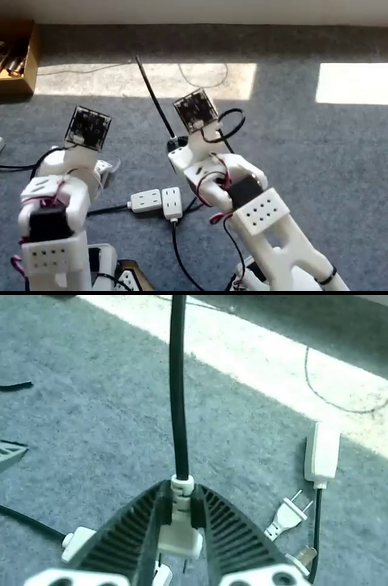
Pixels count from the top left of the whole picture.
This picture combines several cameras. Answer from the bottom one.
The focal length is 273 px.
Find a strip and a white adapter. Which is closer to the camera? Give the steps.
Strip: pixel (73, 541), depth: about 20.6 cm
White adapter: pixel (321, 450), depth: about 22.9 cm
Compare the depths: 20.6 < 22.9
Closer to the camera: strip
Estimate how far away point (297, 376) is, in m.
0.298
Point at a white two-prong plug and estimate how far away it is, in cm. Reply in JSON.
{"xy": [177, 537], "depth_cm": 12.7}
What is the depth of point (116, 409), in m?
0.278
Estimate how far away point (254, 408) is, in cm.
28.0
